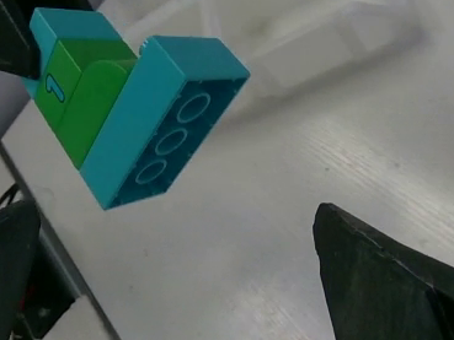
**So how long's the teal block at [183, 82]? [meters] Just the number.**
0.069

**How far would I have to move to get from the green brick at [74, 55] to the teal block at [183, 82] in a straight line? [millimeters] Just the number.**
54

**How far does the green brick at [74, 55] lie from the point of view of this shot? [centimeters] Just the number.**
17.3

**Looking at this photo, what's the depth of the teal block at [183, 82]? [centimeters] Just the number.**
13.9

